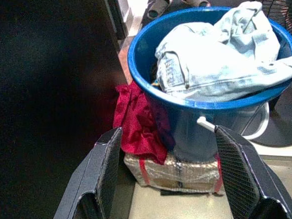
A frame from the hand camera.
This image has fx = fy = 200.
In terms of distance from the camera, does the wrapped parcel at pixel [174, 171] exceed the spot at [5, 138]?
Yes.
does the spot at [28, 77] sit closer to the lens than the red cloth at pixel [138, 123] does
Yes.
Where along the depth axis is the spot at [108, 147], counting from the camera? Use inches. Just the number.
3.5
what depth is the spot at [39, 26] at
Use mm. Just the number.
283
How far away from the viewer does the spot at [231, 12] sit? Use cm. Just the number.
41.9
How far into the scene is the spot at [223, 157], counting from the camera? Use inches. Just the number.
4.0
